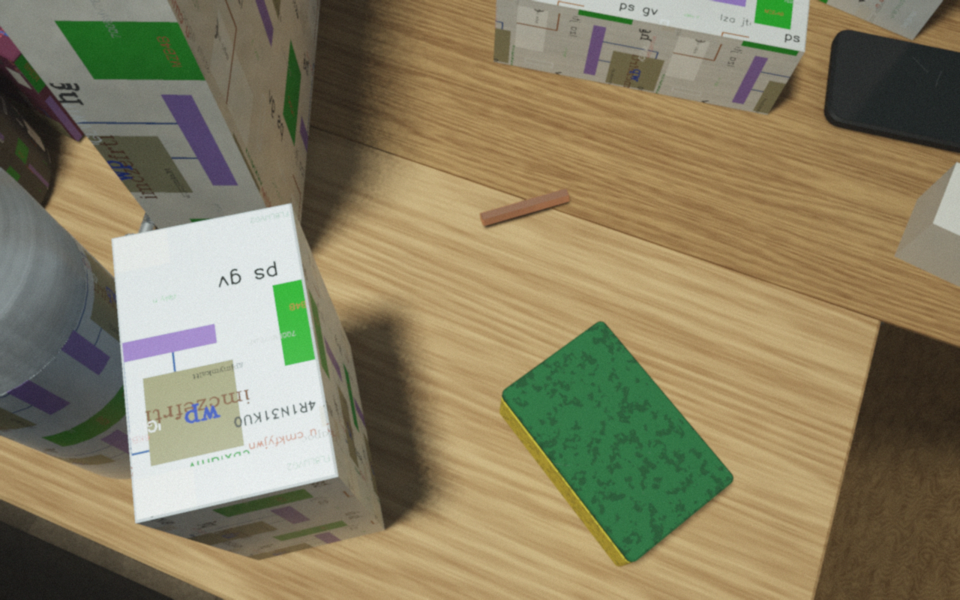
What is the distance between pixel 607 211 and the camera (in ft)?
1.544

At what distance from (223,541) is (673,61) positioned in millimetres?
343

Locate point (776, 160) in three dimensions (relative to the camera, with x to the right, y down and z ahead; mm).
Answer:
(173, -81, 485)

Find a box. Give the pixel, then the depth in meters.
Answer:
(240,388), 0.266 meters

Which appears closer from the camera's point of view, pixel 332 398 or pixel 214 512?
pixel 214 512

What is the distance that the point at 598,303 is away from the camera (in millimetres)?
453

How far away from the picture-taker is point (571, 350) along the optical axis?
1.323 ft

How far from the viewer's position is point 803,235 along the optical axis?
0.467m

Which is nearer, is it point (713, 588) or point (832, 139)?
point (713, 588)

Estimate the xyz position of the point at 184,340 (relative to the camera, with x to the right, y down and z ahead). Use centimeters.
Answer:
(-9.7, 1.3, 27.2)

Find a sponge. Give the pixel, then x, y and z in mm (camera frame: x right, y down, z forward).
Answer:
(613, 443), at (62, 67, 387)

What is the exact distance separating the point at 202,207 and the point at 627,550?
0.248 meters

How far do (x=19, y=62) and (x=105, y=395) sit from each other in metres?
0.200

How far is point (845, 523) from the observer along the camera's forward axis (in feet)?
3.737

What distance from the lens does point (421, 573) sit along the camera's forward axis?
40.1cm

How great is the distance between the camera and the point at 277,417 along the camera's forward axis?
0.864 ft

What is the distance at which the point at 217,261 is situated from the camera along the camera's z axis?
0.282 m

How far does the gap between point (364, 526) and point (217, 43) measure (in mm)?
215
